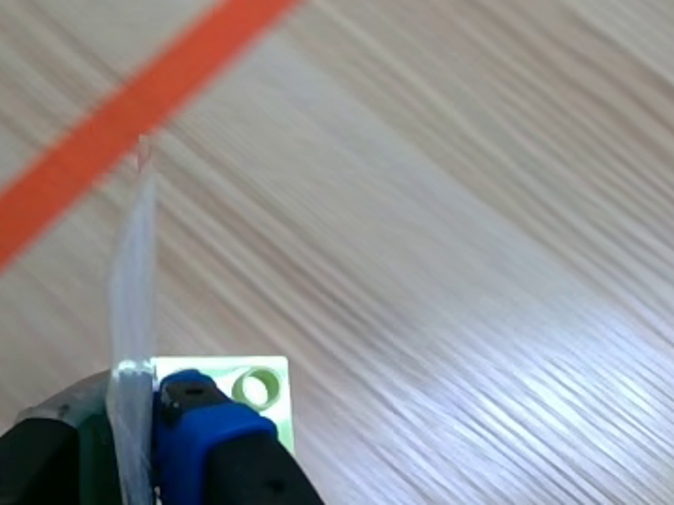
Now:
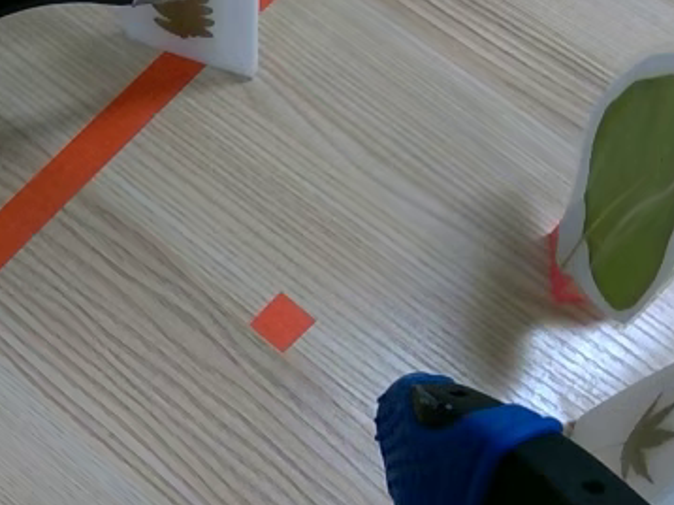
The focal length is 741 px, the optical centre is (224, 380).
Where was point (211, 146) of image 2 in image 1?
out of view
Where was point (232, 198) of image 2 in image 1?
out of view
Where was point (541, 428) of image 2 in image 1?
on the gripper
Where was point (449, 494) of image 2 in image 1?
on the gripper
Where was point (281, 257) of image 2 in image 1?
out of view
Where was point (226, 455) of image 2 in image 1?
out of view
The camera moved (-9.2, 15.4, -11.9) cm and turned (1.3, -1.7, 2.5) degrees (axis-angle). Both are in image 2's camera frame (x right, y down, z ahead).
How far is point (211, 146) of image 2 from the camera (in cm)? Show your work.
Same point in image 1: out of view, so can't triangulate
Depth: about 33.7 cm
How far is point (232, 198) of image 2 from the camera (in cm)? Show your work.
Same point in image 1: out of view, so can't triangulate
Depth: about 33.0 cm
